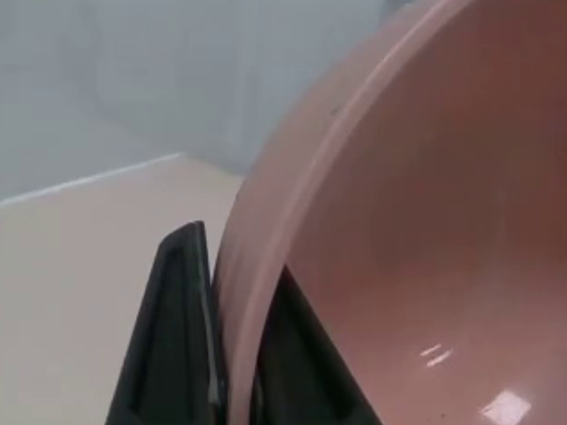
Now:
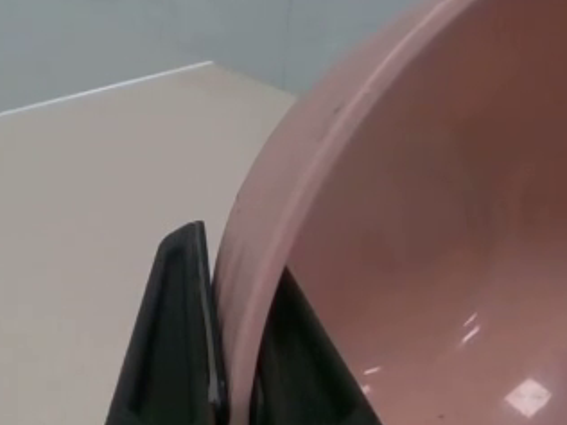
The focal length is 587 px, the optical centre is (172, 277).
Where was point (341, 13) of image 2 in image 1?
[287, 105]
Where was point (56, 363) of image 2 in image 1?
out of view
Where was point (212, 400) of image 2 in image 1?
on the gripper
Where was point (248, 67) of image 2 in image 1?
[208, 155]
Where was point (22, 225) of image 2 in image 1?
[34, 336]
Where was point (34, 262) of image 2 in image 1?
[61, 380]
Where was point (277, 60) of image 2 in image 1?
[232, 147]
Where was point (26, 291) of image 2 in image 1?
[62, 415]
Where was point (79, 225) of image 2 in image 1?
[94, 333]
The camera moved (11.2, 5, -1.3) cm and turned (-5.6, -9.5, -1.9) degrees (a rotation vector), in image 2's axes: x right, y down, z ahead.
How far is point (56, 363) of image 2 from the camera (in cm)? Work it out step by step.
Same point in image 1: out of view, so can't triangulate
Estimated depth ≈ 42.4 cm
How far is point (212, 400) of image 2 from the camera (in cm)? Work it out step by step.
Same point in image 1: it moves with the camera, so can't triangulate
Estimated depth ≈ 7.9 cm
